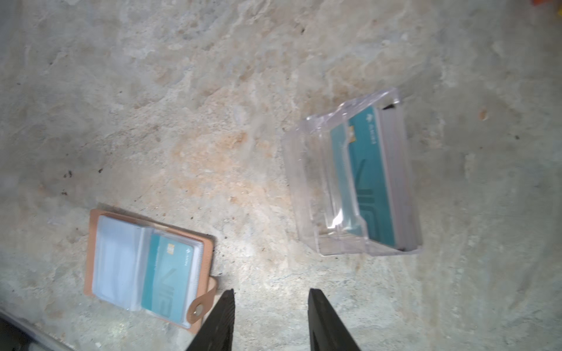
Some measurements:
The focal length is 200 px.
Looking at this picture, how long is the teal credit card seen at (170, 255)? Give it in centimetres. A rough figure will do. Use a full sentence.
The longest measurement of the teal credit card seen at (170, 255) is around 9 centimeters.
